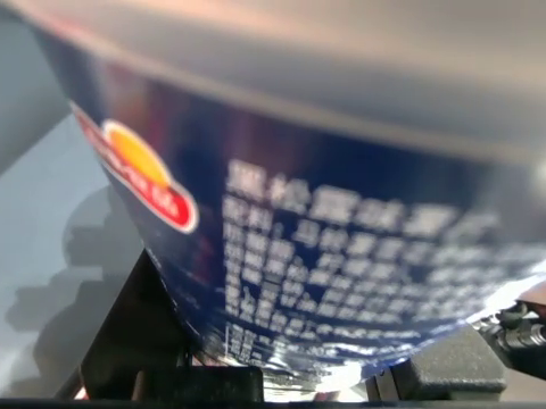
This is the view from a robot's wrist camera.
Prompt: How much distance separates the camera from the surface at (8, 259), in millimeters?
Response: 199 millimeters from the camera.

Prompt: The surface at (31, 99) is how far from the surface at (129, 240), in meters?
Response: Around 0.126 meters, point to point.

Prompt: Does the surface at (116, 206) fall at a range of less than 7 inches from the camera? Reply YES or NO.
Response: NO

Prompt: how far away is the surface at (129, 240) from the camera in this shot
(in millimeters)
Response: About 220 millimeters.

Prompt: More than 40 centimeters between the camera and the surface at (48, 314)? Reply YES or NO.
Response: NO

